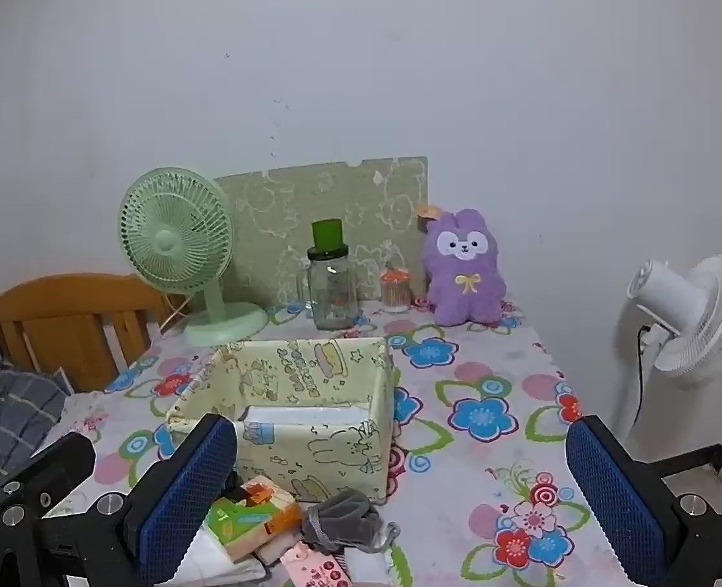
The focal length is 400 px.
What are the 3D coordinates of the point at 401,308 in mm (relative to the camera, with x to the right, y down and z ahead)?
(76, 28, 751)

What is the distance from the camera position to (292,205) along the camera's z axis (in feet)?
2.567

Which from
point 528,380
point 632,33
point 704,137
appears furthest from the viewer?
point 704,137

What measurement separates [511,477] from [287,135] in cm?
69.3

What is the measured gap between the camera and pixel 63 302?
882mm

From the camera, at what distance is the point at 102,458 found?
40.2 centimetres

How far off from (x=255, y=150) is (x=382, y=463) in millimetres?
654

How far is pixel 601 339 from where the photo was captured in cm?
80.8

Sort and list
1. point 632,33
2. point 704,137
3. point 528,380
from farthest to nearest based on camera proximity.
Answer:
1. point 704,137
2. point 632,33
3. point 528,380

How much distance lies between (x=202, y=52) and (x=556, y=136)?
747 millimetres

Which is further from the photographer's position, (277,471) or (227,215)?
(227,215)

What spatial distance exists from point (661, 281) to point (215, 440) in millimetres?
764

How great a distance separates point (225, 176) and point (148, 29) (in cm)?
42.4

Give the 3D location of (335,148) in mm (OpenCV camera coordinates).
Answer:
(-54, -280, 735)

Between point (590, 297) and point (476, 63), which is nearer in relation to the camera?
point (476, 63)

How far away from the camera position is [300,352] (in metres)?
0.446

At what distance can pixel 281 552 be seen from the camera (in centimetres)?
27.2

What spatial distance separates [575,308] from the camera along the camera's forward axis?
0.790 m

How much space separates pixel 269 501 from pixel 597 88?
87.4 cm

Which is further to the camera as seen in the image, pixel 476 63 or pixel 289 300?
pixel 289 300

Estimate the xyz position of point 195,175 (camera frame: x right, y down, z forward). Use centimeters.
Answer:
(-25.8, -18.2, 56.2)

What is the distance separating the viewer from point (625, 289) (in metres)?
0.762

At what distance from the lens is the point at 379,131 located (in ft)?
2.349
